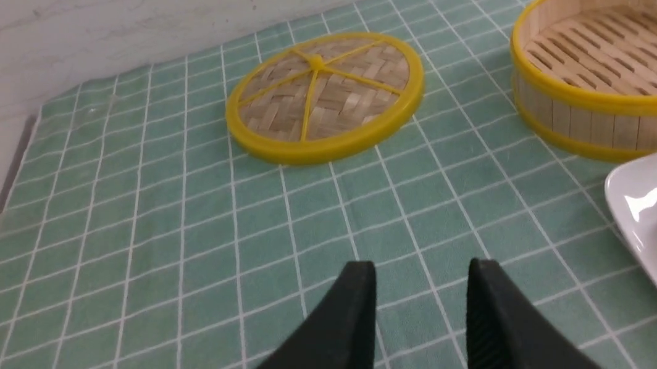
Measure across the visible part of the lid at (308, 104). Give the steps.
True span ≈ 21.7 cm
Endpoints: (229, 129), (422, 69)
Span in pixels = sqrt((422 - 229)^2 + (129 - 69)^2) = 202 px
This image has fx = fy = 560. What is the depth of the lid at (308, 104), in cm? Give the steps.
Depth = focal length * true span / span in pixels = 560 * 21.7 / 202 = 60.2 cm
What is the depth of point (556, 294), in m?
0.403
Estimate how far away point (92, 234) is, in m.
0.537
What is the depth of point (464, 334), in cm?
39.0
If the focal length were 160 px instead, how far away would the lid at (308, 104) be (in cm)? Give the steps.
Depth = focal length * true span / span in pixels = 160 * 21.7 / 202 = 17.2 cm
